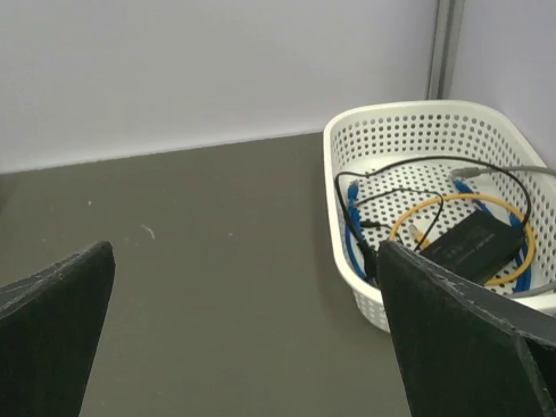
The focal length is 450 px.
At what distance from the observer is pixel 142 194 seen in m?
0.68

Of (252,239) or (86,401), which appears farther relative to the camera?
(252,239)

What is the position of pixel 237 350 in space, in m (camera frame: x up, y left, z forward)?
(-0.148, 0.043, 0.467)

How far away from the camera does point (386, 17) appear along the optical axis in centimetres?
68.6

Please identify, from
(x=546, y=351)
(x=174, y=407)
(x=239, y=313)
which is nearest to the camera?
(x=546, y=351)

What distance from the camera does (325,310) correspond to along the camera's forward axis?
494 mm

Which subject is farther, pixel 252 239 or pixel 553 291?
pixel 252 239

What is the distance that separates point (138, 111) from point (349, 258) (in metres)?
0.47

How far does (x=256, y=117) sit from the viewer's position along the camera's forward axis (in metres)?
0.78

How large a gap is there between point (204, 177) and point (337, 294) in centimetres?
30.3

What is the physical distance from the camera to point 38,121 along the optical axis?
0.75m

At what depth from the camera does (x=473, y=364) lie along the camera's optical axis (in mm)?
90

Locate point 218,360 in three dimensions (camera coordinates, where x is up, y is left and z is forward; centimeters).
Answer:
(-15.6, 6.1, 46.0)

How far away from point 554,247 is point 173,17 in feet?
1.92

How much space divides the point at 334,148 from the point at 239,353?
0.984 ft

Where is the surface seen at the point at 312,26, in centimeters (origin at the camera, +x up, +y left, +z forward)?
(28.4, -5.3, 68.7)

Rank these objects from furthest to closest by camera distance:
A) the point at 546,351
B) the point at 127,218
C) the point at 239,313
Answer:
the point at 127,218 → the point at 239,313 → the point at 546,351

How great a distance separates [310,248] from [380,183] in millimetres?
153

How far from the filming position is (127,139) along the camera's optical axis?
790mm

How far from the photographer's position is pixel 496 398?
0.08 m

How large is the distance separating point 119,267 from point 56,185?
25.5cm

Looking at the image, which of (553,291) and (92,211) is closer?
(553,291)

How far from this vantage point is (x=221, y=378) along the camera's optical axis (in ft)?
1.46
